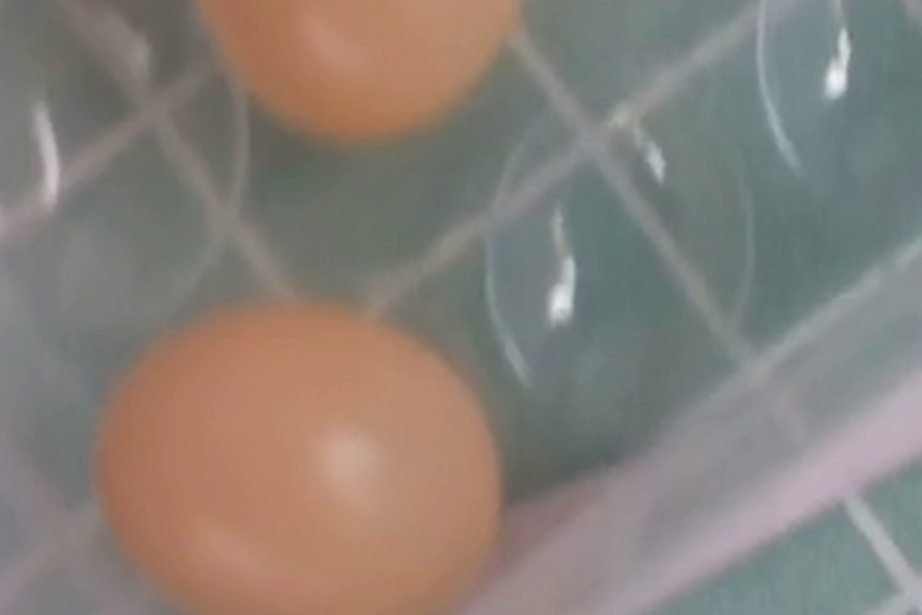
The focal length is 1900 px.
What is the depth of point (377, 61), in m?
0.24
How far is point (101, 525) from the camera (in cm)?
29.2
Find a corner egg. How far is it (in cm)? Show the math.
Pixel: (302, 475)
Edges: (98, 476), (503, 476)
Apparent span = 503 - 98 = 405 px
Actual span: about 5.3 cm
Distance from the camera = focal length * actual span / apparent span = 1900 * 5.3 / 405 = 24.9 cm
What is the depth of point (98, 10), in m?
0.28
